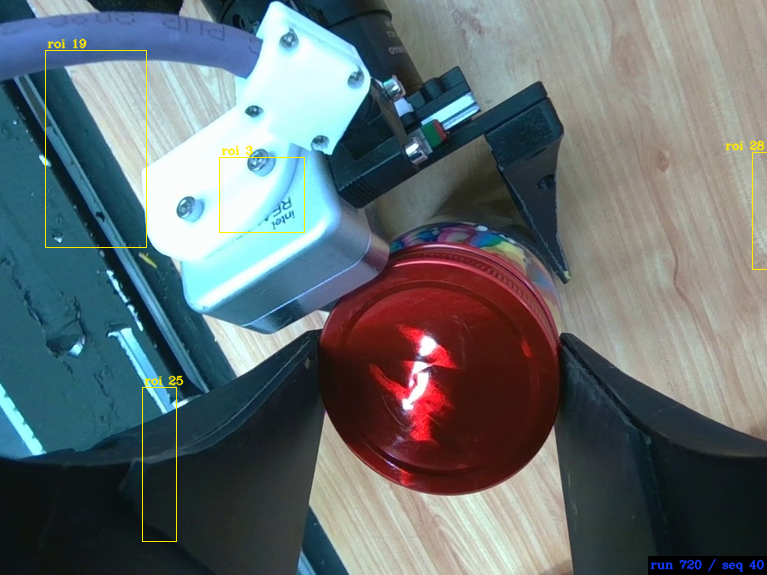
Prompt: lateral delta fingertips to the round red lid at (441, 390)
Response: right 0.2 centimetres

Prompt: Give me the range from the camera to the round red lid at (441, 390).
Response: approx. 13.0 centimetres

